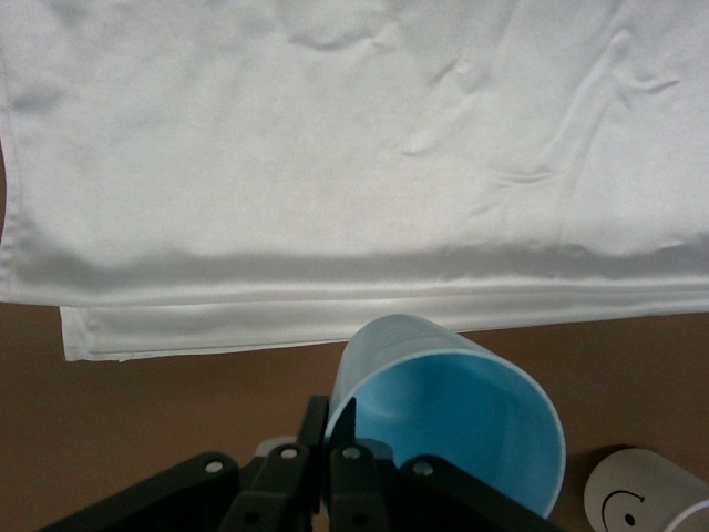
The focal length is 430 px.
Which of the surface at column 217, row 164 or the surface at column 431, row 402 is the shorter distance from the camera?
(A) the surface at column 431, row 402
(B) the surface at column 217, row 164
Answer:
A
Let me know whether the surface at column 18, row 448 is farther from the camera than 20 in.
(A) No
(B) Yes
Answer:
A
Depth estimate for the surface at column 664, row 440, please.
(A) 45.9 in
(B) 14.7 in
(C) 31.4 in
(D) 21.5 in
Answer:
B
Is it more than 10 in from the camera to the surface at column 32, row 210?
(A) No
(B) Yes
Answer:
B
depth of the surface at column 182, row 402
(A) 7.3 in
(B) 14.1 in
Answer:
B
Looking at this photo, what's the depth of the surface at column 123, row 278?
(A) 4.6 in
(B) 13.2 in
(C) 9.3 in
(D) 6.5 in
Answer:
B
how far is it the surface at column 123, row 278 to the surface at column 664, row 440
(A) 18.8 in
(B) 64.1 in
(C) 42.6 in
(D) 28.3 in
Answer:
A
